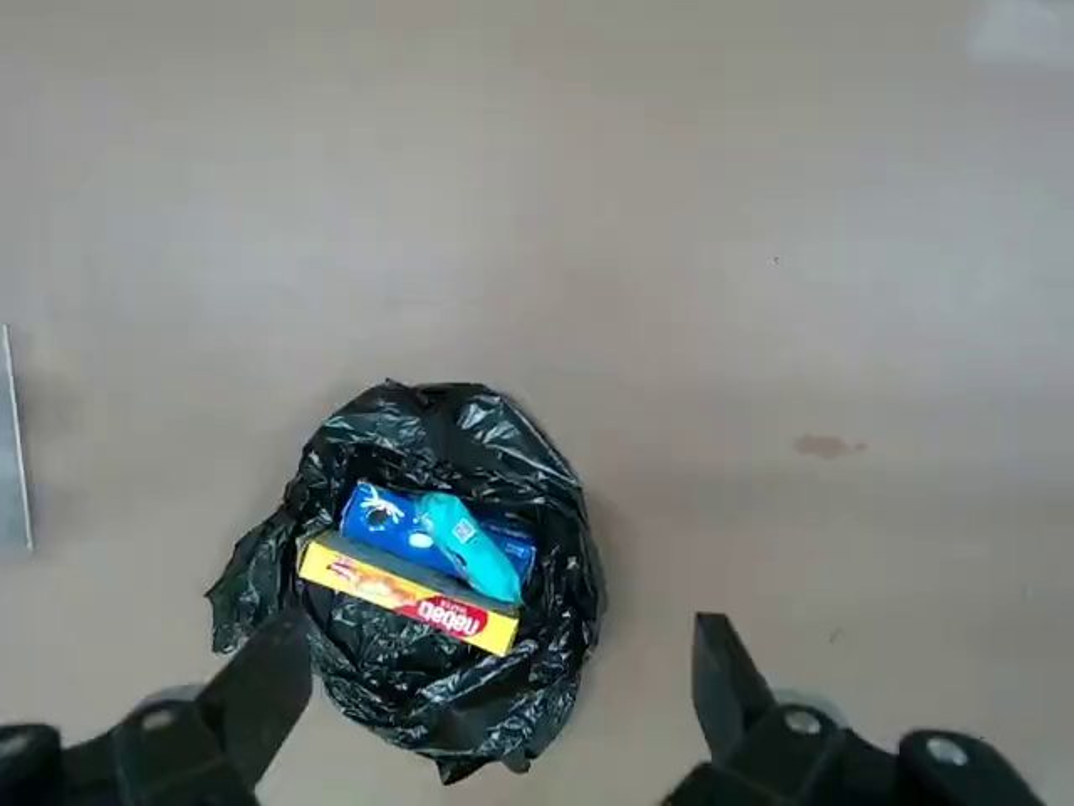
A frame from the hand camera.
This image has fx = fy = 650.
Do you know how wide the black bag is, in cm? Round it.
33 centimetres

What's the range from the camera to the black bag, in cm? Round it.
65 centimetres

